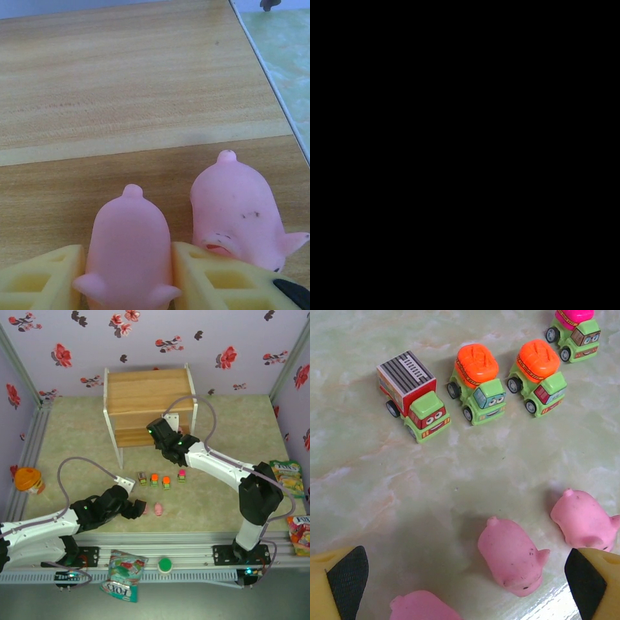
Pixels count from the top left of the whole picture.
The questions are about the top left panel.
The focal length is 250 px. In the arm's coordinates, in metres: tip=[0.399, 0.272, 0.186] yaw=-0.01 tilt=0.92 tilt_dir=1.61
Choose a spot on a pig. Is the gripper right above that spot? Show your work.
Pig: at (129, 239)
Going straight down, the gripper lands at: (126, 253)
Offset right in the image: about 0.002 m
Offset up in the image: about 0.002 m
Image right, in the arm's axes = (cos(yaw), sin(yaw)) = (cos(-0.01), sin(-0.01)) = (1.000, -0.010)
Image up, in the arm's axes = (-sin(yaw), cos(yaw)) = (0.010, 1.000)
Move = offset right * image right + offset up * image up = 0.002 * (1.000, -0.010) + 0.002 * (0.010, 1.000) = (0.002, 0.002) m
Goal = tip + move = (0.399, 0.272) + (0.002, 0.002) = (0.401, 0.274) m
Distance to move = sqrt(0.002^2 + 0.002^2) = 0.003 m
Lined up (within 0.02 m)? 0.003 < 0.02, so yes
